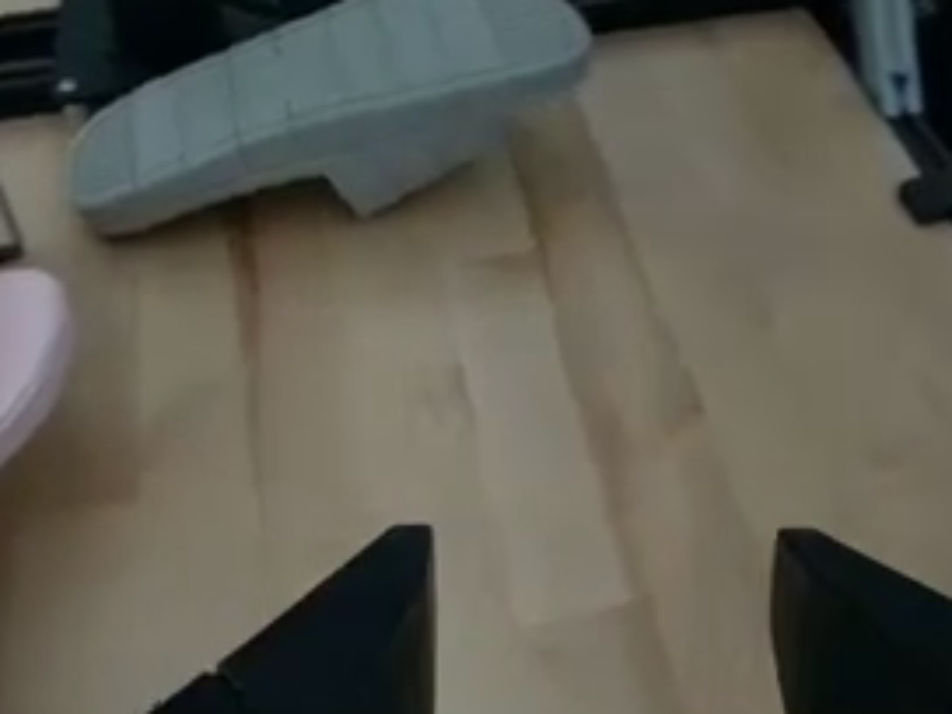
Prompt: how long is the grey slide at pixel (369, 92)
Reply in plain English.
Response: About 24.9 cm, I think.

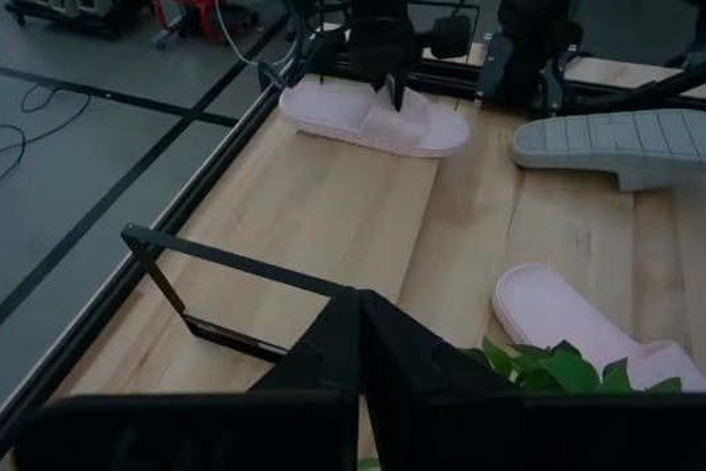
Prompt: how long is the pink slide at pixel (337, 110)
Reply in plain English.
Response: About 25.4 cm, I think.

